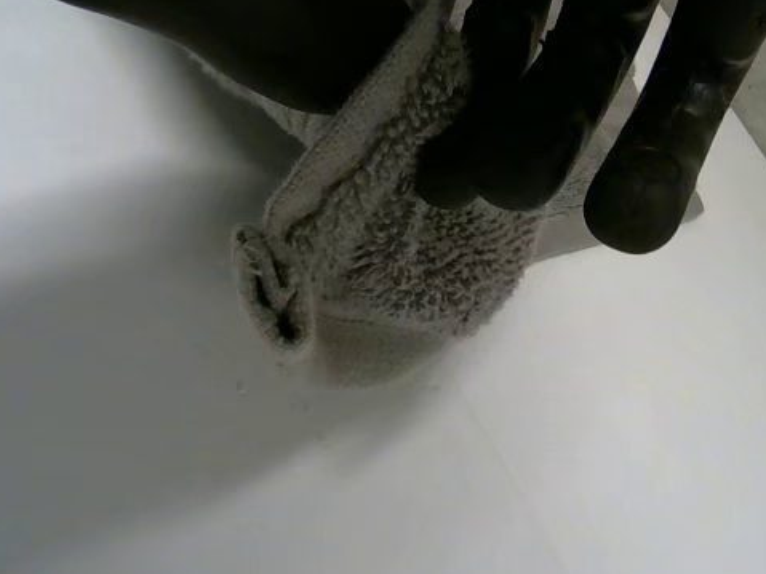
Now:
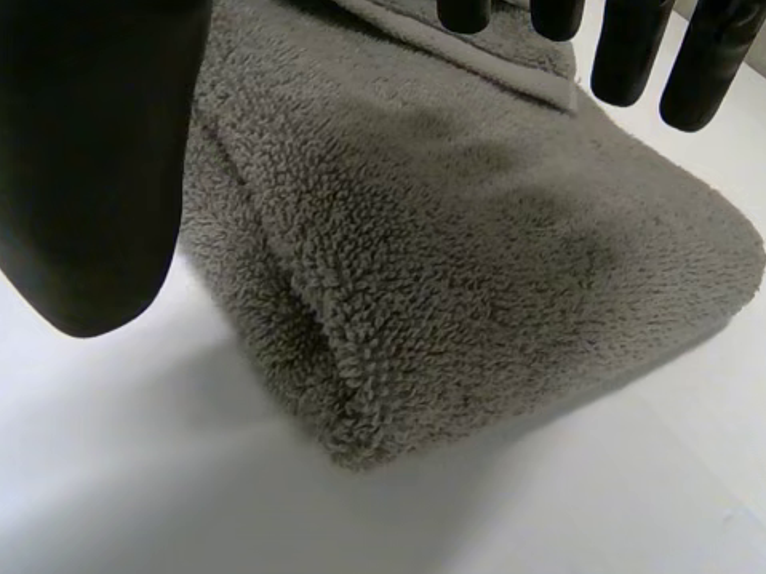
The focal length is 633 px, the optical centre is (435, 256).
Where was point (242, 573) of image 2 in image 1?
out of view
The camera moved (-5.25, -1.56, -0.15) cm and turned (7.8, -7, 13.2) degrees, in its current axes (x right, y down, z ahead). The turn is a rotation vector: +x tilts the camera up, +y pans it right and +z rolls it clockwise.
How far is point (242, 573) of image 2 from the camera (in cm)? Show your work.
Same point in image 1: out of view, so can't triangulate
Depth by eye ≈ 12.8 cm
